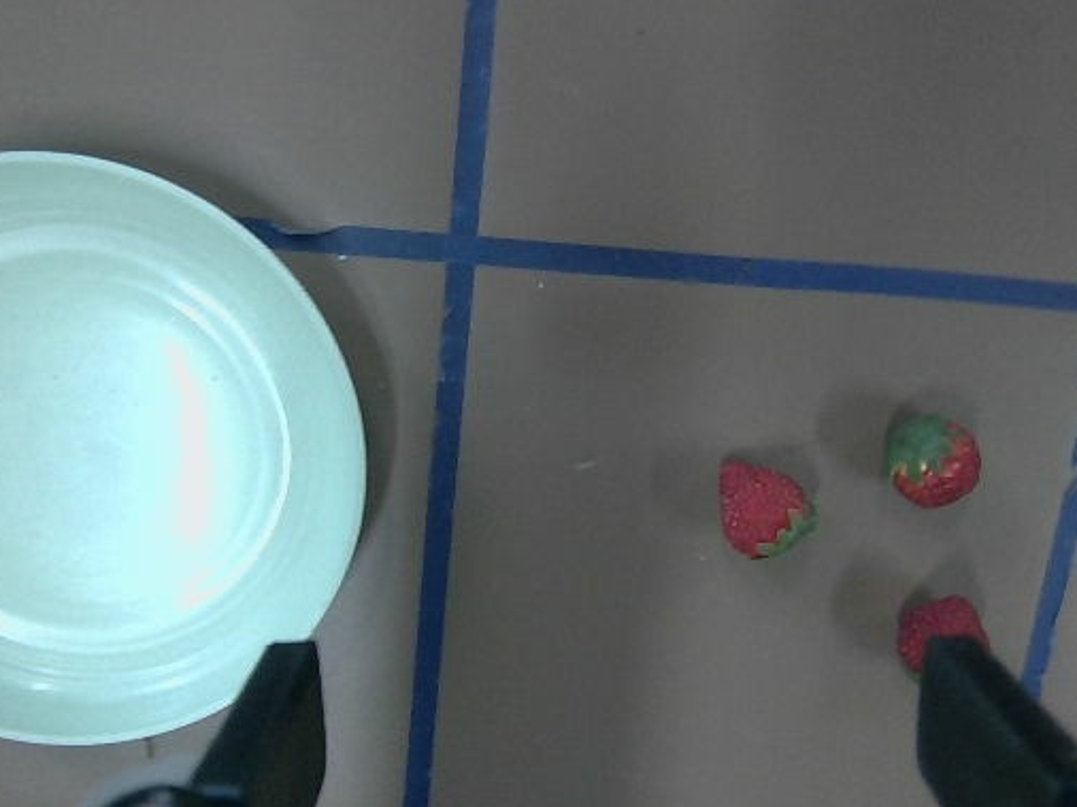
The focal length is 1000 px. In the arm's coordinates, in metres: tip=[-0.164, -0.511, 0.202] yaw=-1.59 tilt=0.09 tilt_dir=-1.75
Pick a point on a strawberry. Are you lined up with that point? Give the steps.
Strawberry: pixel (769, 509)
Going straight down, the gripper lands at: (543, 408)
Offset right in the image ~ 0.076 m
Offset up in the image ~ -0.033 m
Image right, in the arm's axes = (cos(yaw), sin(yaw)) = (cos(-1.59), sin(-1.59)) = (-0.019, -1.000)
Image up, in the arm's axes = (-sin(yaw), cos(yaw)) = (1.000, -0.019)
Move = offset right * image right + offset up * image up = 0.076 * (-0.019, -1.000) + (-0.033) * (1.000, -0.019) = (-0.034, -0.075) m
Goal = tip + move = (-0.164, -0.511) + (-0.034, -0.075) = (-0.198, -0.586) m
Distance to move = sqrt((-0.034)**2 + (-0.075)**2) = 0.082 m
Lined up (within 0.02 m)? 0.082 >= 0.02, so no
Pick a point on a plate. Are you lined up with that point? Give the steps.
Plate: pixel (107, 478)
Going straight down, the gripper lands at: (543, 408)
Offset right in the image ~ -0.151 m
Offset up in the image ~ -0.019 m
Image right, in the arm's axes = (cos(yaw), sin(yaw)) = (cos(-1.59), sin(-1.59)) = (-0.019, -1.000)
Image up, in the arm's axes = (-sin(yaw), cos(yaw)) = (1.000, -0.019)
Move = offset right * image right + offset up * image up = -0.151 * (-0.019, -1.000) + (-0.019) * (1.000, -0.019) = (-0.016, 0.151) m
Goal = tip + move = (-0.164, -0.511) + (-0.016, 0.151) = (-0.180, -0.360) m
Distance to move = sqrt((-0.016)**2 + 0.151**2) = 0.152 m
Lined up (within 0.02 m)? 0.152 >= 0.02, so no
